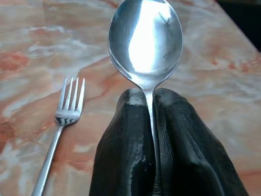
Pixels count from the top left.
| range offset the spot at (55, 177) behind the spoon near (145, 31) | 0.030 meters |
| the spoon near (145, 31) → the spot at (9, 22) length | 0.323 meters |
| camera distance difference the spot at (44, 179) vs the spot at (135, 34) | 0.028 meters |
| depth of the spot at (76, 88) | 0.224 meters |
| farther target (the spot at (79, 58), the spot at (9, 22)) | The spot at (9, 22) |
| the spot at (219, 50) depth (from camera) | 0.337 meters |
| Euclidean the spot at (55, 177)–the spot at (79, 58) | 0.169 meters |
